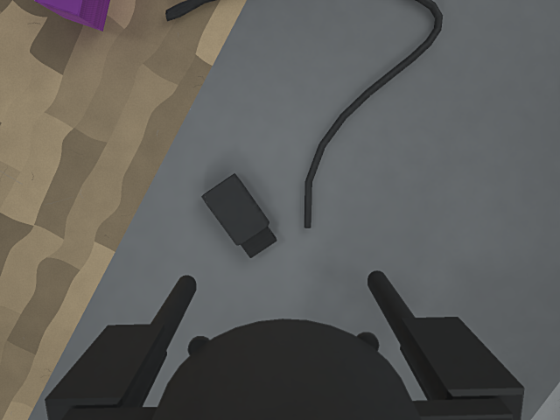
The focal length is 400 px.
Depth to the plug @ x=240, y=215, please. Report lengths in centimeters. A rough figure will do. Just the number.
25

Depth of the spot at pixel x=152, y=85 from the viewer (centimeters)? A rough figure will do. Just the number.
24

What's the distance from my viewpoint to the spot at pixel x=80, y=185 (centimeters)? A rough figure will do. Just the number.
25

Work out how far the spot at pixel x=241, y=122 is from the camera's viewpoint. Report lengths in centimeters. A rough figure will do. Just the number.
24

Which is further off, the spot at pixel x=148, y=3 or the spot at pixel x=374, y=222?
spot at pixel x=374, y=222

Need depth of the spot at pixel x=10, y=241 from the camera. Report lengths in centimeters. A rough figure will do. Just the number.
25

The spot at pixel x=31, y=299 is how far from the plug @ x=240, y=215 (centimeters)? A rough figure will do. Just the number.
15

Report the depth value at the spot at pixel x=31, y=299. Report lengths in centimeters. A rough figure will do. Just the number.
26

